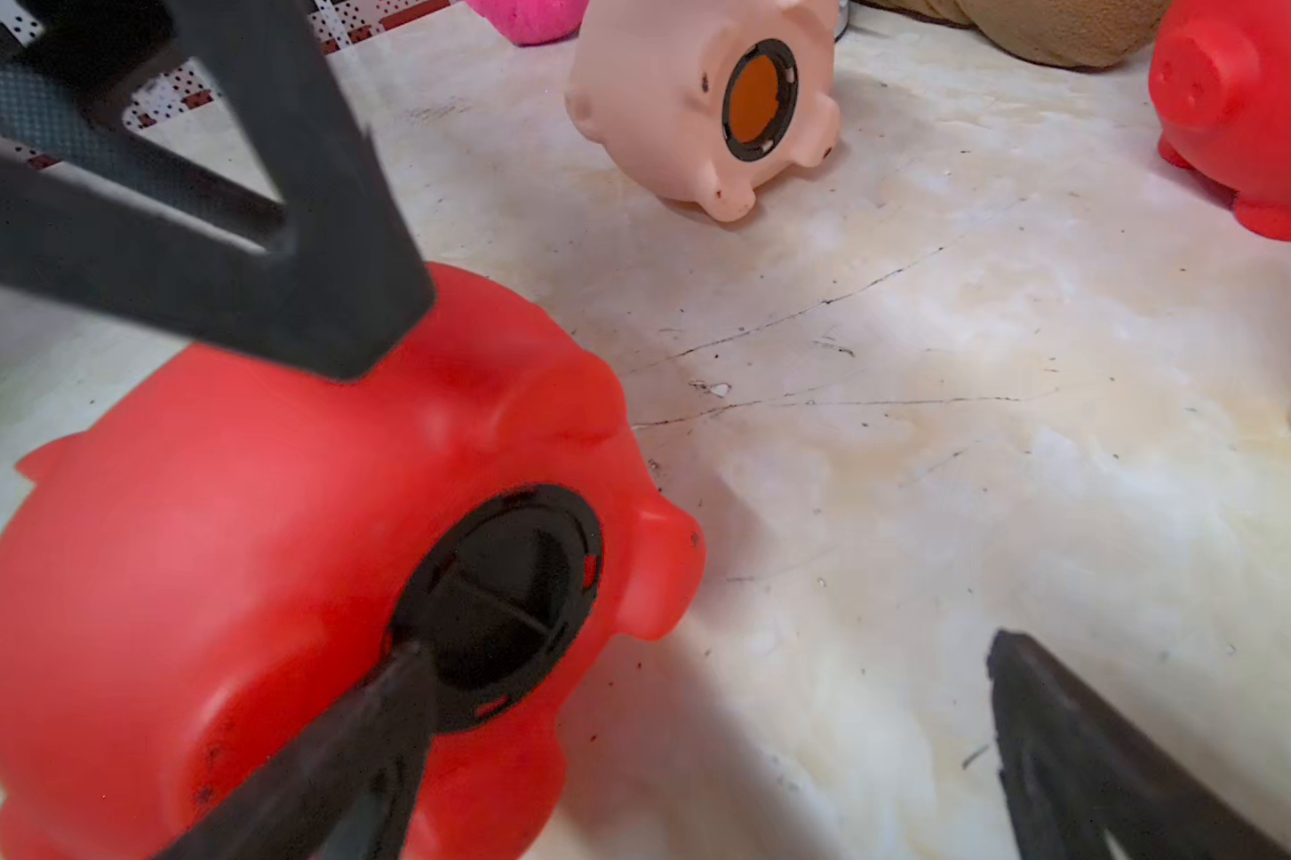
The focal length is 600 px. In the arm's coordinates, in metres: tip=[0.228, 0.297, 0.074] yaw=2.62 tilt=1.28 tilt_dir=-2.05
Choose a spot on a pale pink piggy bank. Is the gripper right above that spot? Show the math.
Pale pink piggy bank: at (700, 89)
Spot straight below the gripper: (739, 797)
Offset right in the picture ≈ -0.002 m
Offset up in the picture ≈ 0.180 m
Picture right, in the arm's axes = (cos(yaw), sin(yaw)) = (cos(2.62), sin(2.62)) = (-0.867, 0.498)
Picture up, in the arm's axes = (-sin(yaw), cos(yaw)) = (-0.498, -0.867)
Move = offset right × picture right + offset up × picture up = -0.002 × (-0.867, 0.498) + 0.180 × (-0.498, -0.867) = (-0.088, -0.157) m
Target = tip + move = (0.228, 0.297) + (-0.088, -0.157) = (0.140, 0.140) m
Distance to move = √((-0.088)² + (-0.157)²) = 0.180 m
Lined up (within 0.02 m)? 0.180 ≥ 0.02, so no
